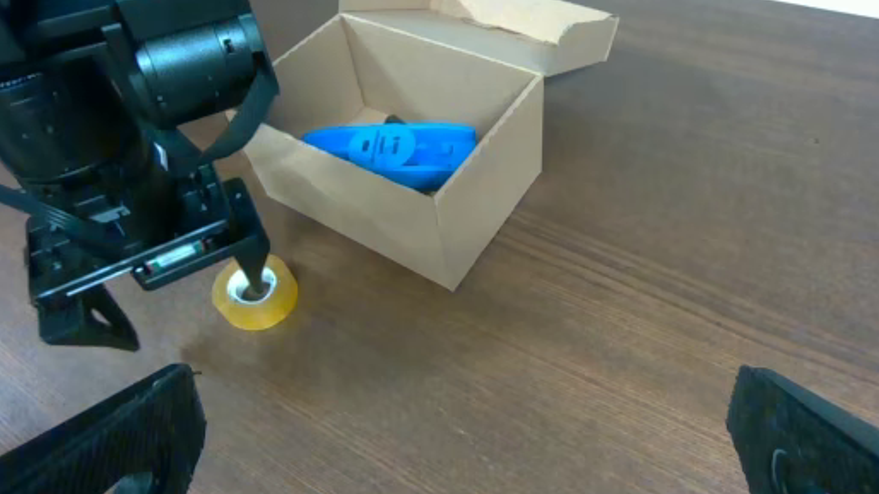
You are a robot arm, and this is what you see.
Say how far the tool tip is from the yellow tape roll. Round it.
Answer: 0.33 meters
